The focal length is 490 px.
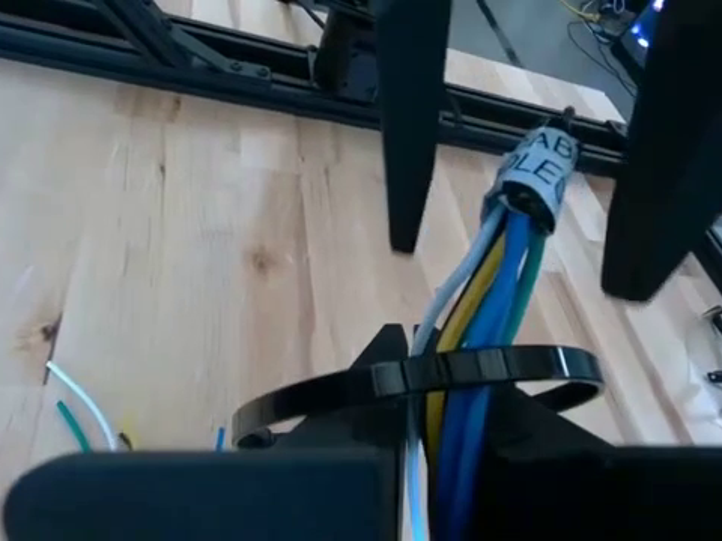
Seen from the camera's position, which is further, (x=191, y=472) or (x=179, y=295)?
(x=179, y=295)

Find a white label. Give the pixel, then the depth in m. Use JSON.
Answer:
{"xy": [542, 163], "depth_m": 0.078}

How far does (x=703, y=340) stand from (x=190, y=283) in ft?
1.343

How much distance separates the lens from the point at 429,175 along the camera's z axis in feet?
0.244

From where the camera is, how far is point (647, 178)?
7.3 cm

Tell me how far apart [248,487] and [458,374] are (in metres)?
0.044

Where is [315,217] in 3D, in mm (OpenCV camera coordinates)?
(-32, -37, 340)

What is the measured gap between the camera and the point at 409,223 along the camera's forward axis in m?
0.076

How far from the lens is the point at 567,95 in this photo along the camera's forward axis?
597 mm

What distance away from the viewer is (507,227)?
3.04 inches

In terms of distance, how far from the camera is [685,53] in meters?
0.072

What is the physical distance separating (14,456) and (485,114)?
0.445 m

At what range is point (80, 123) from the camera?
315 millimetres

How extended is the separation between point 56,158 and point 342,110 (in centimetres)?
21.4

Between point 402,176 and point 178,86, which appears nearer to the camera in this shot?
point 402,176

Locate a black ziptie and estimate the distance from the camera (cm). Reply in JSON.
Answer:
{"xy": [486, 365], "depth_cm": 7.2}

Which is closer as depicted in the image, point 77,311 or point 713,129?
point 713,129

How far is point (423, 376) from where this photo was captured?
2.90 inches

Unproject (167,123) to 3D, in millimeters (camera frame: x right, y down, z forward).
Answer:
(-137, -104, 343)
